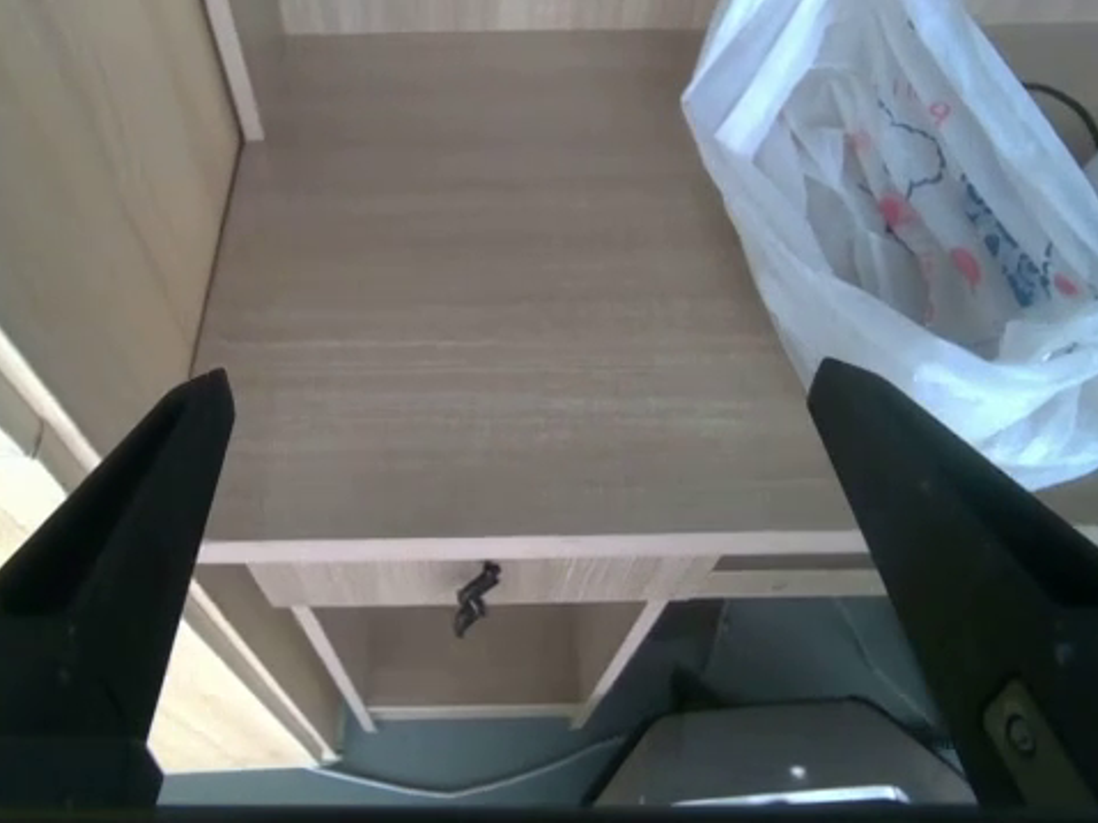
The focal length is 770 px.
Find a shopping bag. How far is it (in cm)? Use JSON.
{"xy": [931, 203], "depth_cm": 48.5}
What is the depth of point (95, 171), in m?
0.338
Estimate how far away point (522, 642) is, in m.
0.972
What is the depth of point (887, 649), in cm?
106.8
